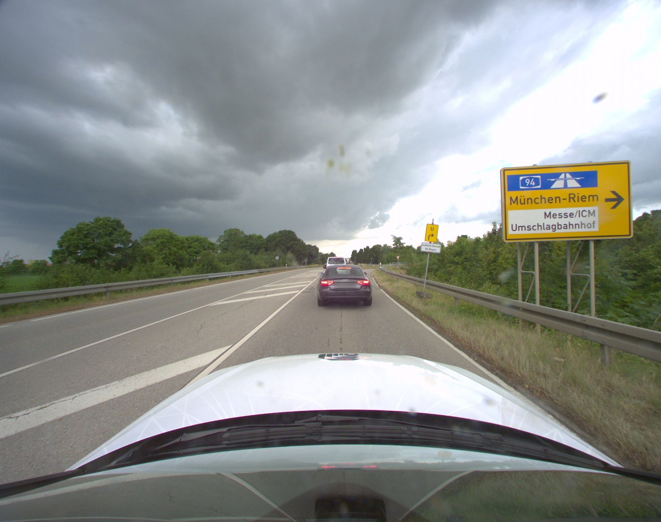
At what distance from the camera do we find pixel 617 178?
4876 mm

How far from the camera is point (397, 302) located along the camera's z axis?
887 cm

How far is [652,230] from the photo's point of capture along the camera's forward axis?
12206 millimetres

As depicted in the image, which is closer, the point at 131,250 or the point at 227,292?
the point at 227,292

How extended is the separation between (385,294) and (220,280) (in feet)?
48.9

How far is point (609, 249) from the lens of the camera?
1271 cm

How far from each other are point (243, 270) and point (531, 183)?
29281mm

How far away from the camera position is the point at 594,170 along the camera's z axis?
4.91m

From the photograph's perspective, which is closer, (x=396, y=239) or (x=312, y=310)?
(x=312, y=310)

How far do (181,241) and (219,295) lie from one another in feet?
150

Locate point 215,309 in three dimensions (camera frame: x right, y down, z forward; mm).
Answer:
(-3918, 1603, 8083)

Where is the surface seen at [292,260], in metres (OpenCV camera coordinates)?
(-10.87, 0.22, 63.53)

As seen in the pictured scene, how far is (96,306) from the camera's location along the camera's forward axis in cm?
898

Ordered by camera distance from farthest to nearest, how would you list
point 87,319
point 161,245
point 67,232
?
point 161,245 > point 67,232 > point 87,319

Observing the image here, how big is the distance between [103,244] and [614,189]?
46227mm

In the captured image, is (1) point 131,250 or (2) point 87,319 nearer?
(2) point 87,319

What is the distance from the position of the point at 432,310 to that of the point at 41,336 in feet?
29.1

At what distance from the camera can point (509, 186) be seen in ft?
16.4

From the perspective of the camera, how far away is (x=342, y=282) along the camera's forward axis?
7608 mm

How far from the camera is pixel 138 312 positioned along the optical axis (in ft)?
25.3

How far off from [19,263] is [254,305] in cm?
1018

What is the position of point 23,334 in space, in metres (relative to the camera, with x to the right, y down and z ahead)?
(-6.88, 1.62, 5.46)

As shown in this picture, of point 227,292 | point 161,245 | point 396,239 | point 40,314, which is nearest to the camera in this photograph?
point 40,314
